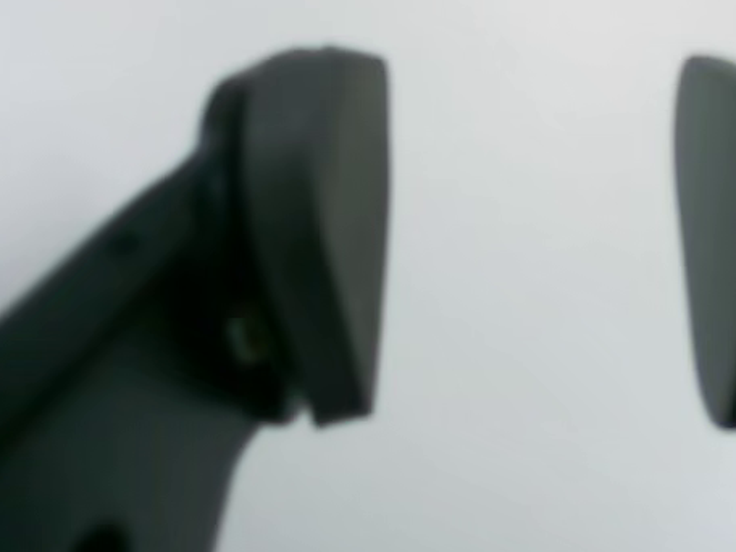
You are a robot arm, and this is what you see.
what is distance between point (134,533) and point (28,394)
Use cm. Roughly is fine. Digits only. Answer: 2
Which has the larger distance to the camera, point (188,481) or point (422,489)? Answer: point (422,489)
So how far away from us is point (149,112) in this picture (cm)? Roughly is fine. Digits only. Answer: 25
